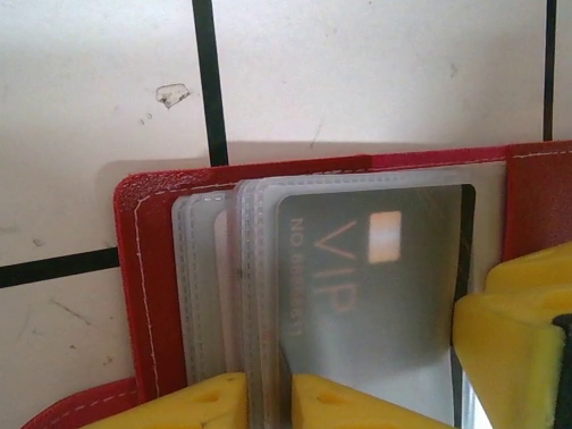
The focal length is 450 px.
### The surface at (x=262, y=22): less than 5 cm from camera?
No.

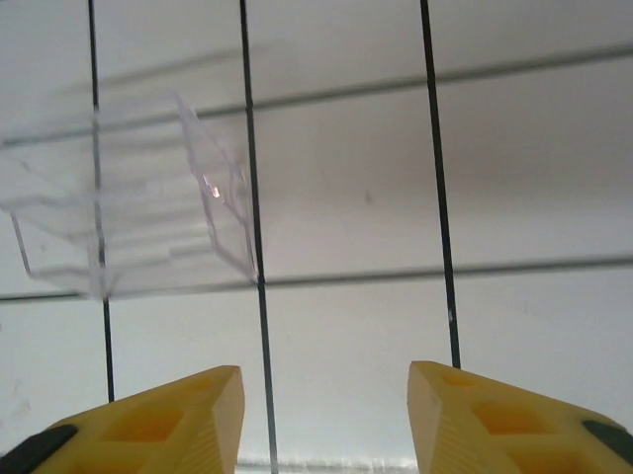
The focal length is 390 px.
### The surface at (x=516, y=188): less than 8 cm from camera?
No.

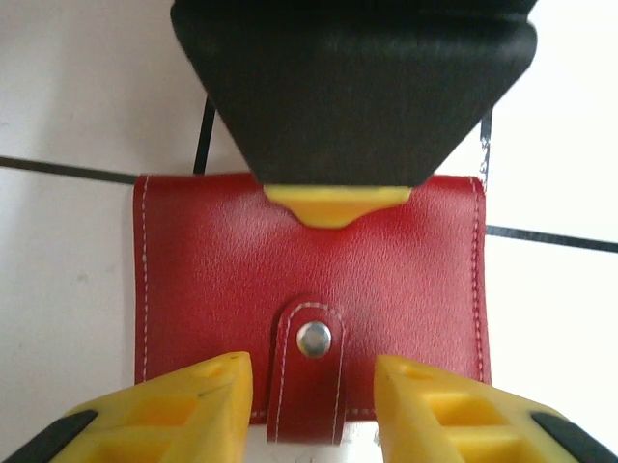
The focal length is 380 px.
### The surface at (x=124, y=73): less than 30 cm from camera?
Yes.

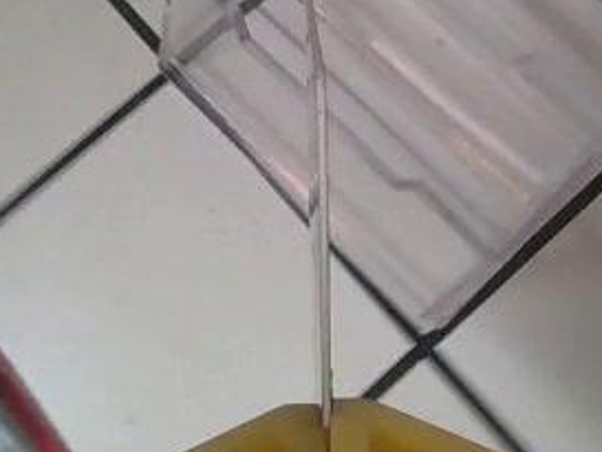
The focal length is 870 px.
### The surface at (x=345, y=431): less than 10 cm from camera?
Yes.

